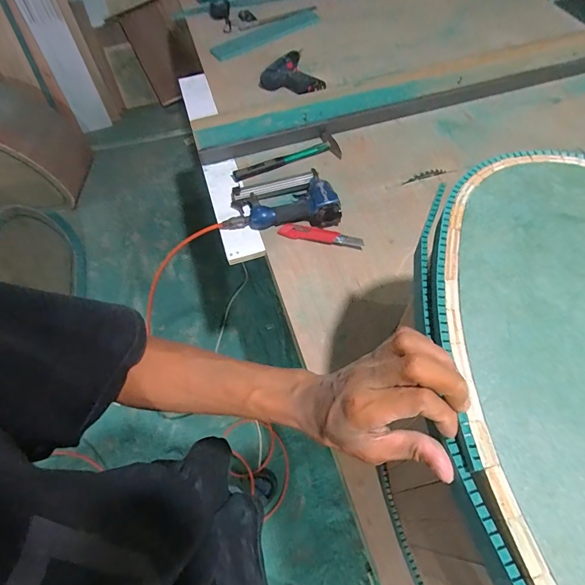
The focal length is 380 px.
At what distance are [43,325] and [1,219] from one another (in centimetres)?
148.7

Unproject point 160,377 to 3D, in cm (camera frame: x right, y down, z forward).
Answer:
(-13.0, 8.4, 37.1)

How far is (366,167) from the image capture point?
2.999 ft

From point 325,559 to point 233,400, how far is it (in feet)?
3.667

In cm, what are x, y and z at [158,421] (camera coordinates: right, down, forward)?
(-50.3, 48.5, 141.6)

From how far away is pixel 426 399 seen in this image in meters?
0.250

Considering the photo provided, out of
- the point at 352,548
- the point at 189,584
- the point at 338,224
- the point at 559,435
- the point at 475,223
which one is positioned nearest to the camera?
the point at 559,435

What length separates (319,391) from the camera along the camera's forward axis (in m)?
0.318

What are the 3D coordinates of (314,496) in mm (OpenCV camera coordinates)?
(76, 695, 1283)

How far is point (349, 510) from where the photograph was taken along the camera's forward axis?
48.85 inches

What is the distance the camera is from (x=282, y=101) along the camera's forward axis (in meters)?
1.013

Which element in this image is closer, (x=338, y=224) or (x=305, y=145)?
(x=338, y=224)

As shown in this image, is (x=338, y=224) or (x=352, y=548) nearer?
(x=338, y=224)

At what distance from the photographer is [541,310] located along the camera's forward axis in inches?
12.13

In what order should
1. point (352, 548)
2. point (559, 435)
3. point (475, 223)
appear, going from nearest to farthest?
point (559, 435), point (475, 223), point (352, 548)

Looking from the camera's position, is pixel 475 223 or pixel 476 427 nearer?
pixel 476 427

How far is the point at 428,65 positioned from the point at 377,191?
0.607 meters

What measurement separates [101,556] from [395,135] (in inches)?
39.37

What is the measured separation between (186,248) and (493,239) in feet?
5.066

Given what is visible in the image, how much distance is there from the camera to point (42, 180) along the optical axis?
1.868 metres

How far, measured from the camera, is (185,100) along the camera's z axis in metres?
1.148

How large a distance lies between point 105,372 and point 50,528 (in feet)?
0.572

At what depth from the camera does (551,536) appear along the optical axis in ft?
0.753
